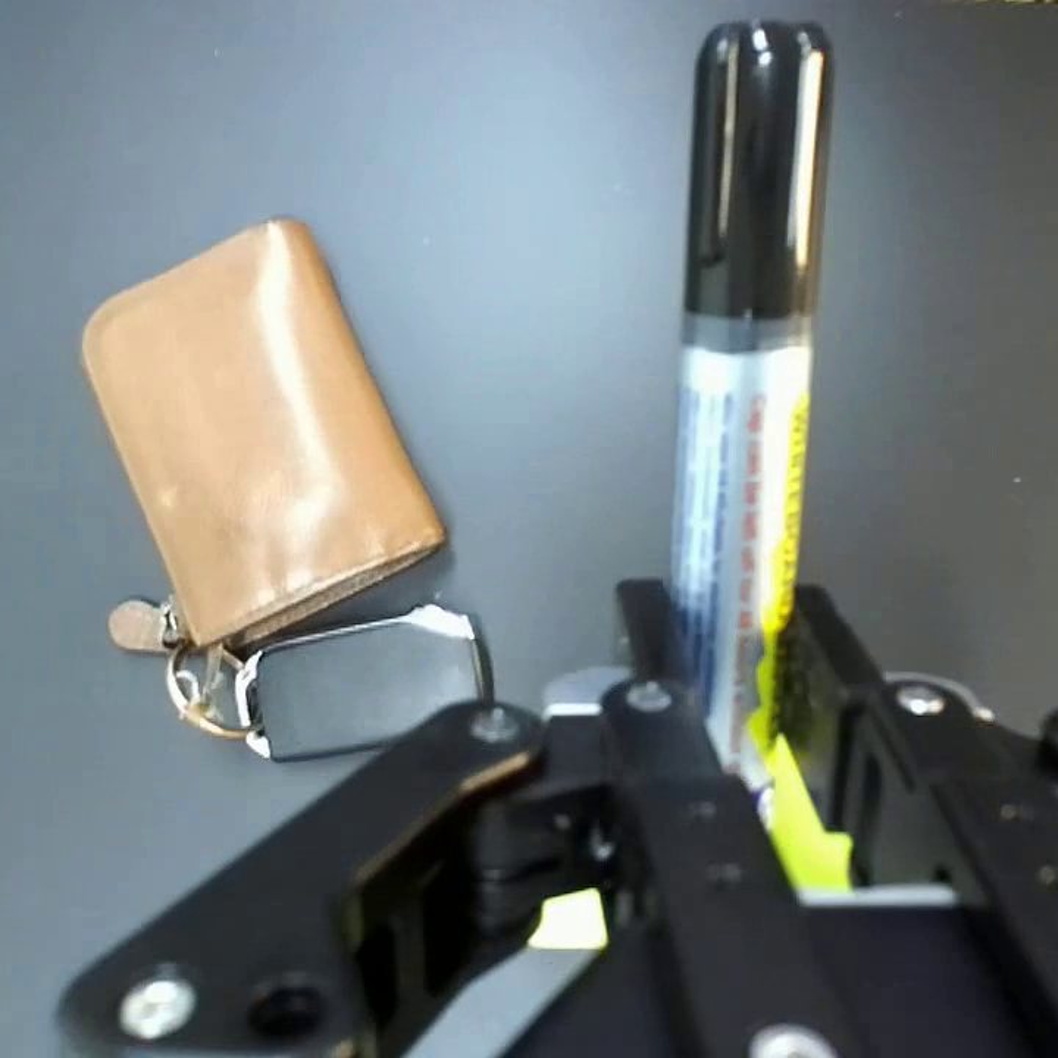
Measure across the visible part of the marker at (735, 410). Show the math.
Physical size ~ 1.7 cm
Edge pixels: (681, 408), (805, 414)
Size in the image = sqrt((805 - 681)**2 + (414 - 408)**2) = 124 px
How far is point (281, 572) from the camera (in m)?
0.30
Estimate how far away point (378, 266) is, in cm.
33.8
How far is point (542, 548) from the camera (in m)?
0.32
